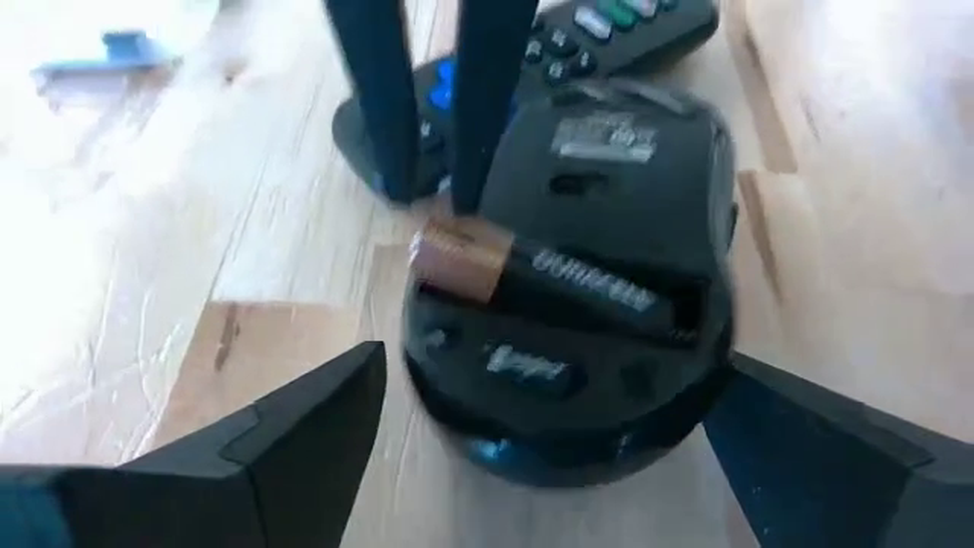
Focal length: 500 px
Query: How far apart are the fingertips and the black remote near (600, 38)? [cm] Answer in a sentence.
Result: The black remote near (600, 38) sits 11.3 cm from the gripper's fingertips.
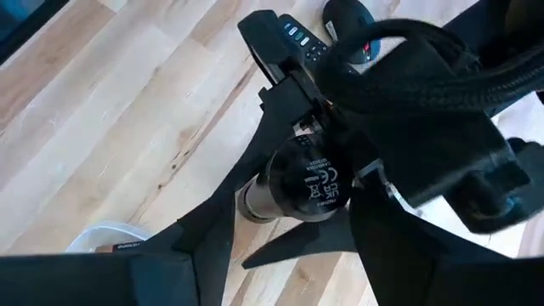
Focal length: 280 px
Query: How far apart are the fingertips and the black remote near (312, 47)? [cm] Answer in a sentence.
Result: The black remote near (312, 47) sits 29.1 cm from the gripper's fingertips.
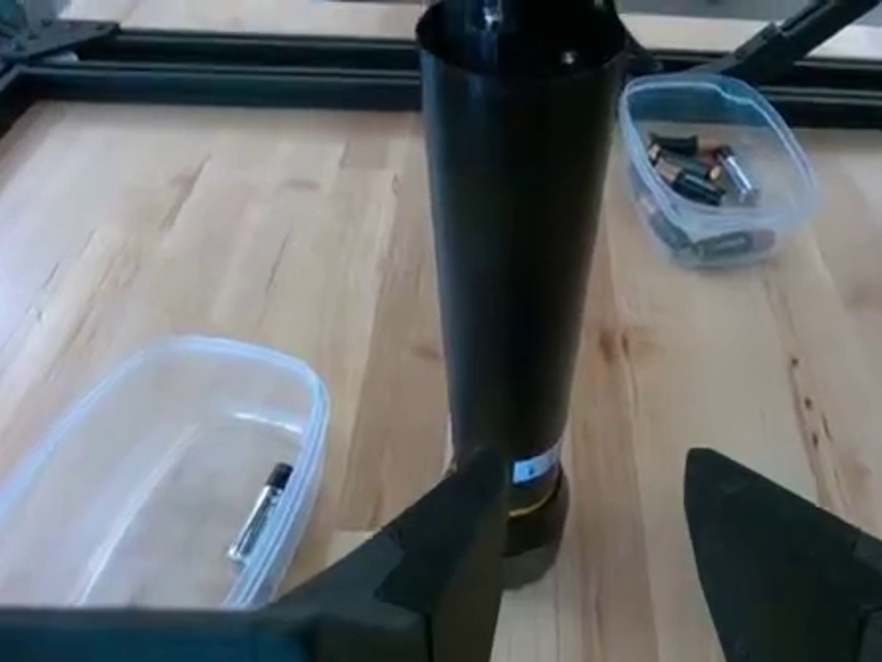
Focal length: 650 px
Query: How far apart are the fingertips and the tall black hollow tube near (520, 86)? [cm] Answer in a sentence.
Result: The tall black hollow tube near (520, 86) sits 6.5 cm from the gripper's fingertips.
